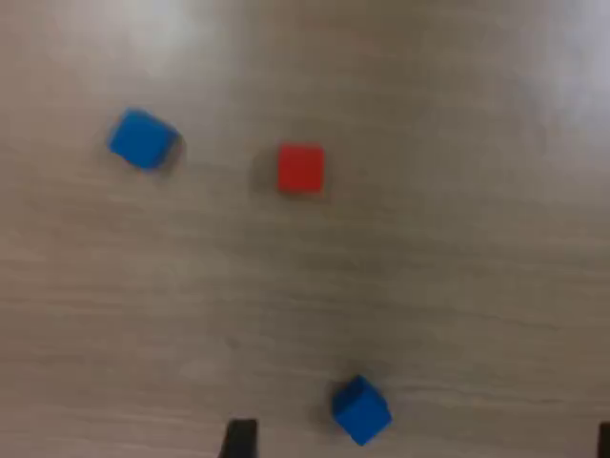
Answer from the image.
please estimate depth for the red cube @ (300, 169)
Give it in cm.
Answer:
The depth is 32.0 cm.
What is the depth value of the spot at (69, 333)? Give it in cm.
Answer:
Maybe 35.7 cm.
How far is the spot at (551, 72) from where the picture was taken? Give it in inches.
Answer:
13.4 in, roughly.
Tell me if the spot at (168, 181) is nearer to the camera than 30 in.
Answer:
Yes
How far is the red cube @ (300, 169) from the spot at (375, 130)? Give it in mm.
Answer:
I get 55 mm.
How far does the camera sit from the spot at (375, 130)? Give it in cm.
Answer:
Depth: 34.3 cm.
